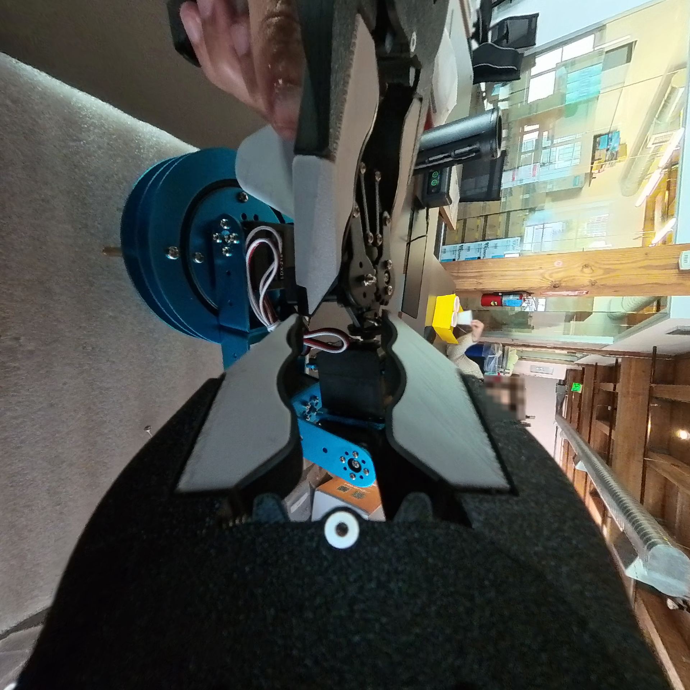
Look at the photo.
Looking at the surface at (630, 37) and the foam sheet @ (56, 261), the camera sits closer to the foam sheet @ (56, 261).
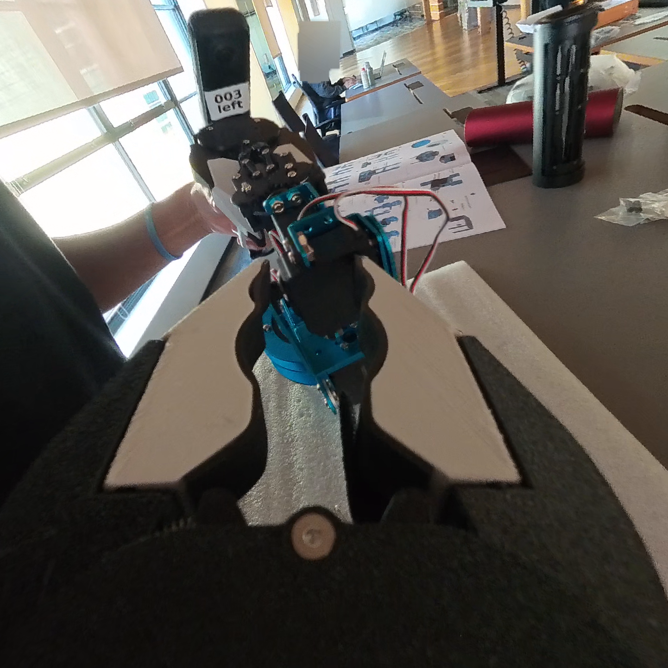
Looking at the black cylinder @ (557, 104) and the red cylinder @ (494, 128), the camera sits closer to the black cylinder.
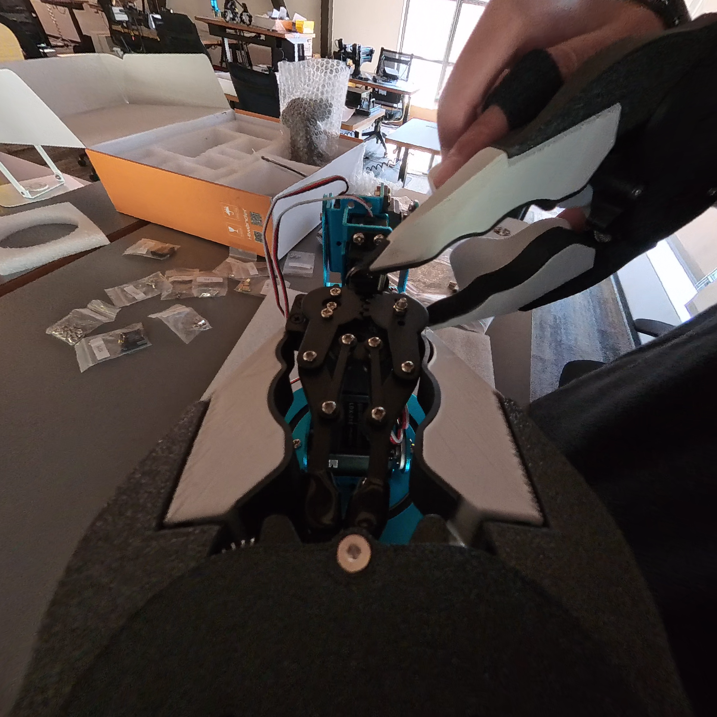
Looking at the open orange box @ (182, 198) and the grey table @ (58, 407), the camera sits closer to the grey table.
